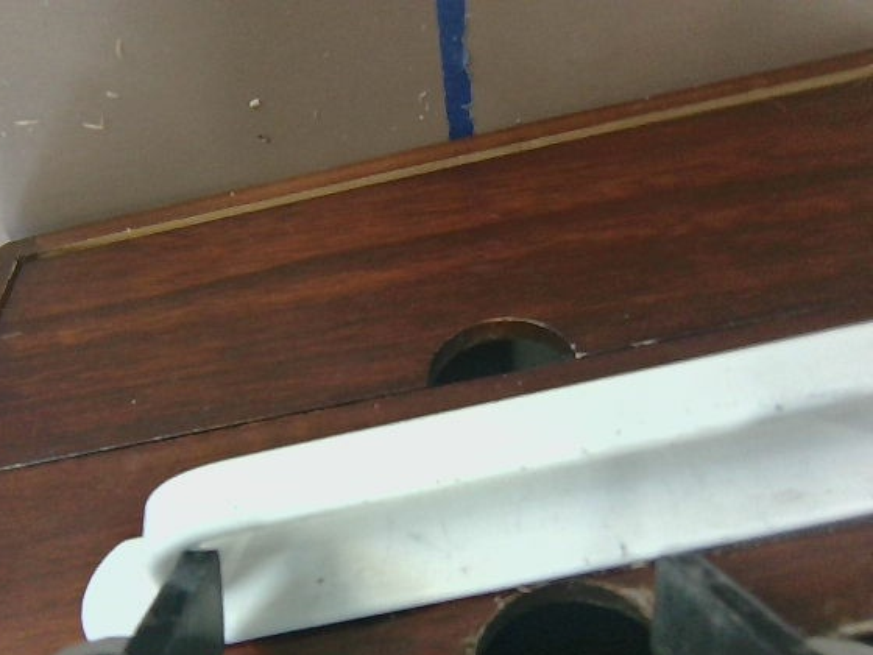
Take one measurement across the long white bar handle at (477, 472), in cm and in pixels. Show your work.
Physical size ≈ 3.8 cm
Edges: (464, 408), (502, 588)
Size in pixels = √((502 - 464)² + (588 - 408)²) = 184 px
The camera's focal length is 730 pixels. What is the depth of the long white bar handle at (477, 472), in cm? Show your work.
Distance = focal length · physical size / size in pixels = 730 · 3.8 / 184 = 15.1 cm
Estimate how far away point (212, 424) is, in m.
0.20
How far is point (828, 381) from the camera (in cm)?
15.0
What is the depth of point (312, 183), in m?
0.27
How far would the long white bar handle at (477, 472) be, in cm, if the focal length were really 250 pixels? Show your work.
Distance = focal length · physical size / size in pixels = 250 · 3.8 / 184 = 5.2 cm
